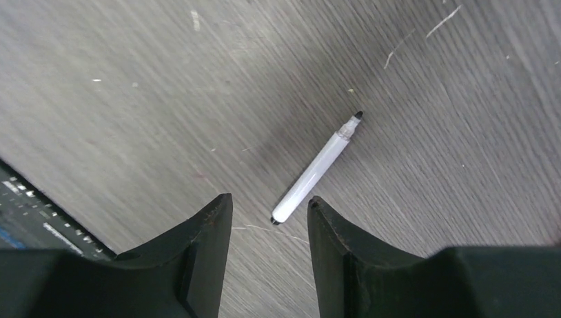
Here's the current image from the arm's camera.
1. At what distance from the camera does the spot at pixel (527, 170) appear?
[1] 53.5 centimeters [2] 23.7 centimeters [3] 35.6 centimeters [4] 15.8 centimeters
4
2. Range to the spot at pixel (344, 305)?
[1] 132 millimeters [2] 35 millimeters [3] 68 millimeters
3
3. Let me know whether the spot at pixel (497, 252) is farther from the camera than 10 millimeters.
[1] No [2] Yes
2
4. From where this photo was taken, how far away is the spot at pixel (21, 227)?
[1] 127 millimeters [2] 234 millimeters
2
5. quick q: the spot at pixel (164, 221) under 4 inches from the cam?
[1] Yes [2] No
2
